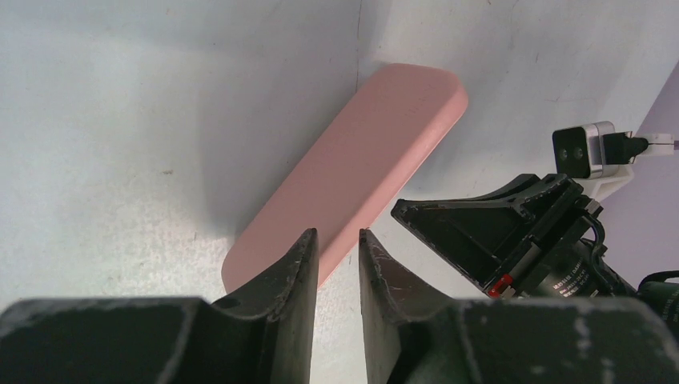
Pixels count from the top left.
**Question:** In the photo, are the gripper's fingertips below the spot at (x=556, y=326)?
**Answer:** No.

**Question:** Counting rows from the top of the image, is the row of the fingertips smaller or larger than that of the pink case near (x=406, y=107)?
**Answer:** The row number is larger for the fingertips.

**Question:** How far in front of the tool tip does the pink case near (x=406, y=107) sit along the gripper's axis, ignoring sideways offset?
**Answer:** 6.0 centimetres.

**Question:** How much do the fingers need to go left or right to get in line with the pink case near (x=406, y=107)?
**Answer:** Something like 3.4 centimetres to the right.

